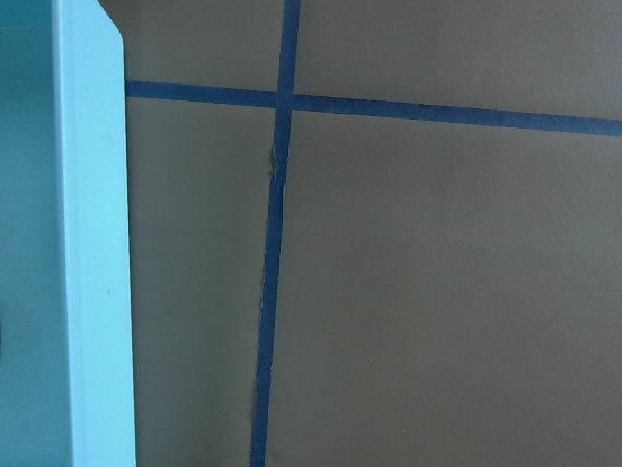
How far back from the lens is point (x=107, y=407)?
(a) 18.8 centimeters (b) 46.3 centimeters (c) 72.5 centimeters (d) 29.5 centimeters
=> d
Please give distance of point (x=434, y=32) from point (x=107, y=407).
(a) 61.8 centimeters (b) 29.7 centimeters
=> b
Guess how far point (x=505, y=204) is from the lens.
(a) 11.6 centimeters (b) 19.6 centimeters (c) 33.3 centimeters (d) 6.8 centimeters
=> c
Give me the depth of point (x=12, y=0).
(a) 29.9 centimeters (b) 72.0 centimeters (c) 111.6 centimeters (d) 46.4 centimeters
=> a
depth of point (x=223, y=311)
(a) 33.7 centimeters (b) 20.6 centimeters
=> a
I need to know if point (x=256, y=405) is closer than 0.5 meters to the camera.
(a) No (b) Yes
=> b
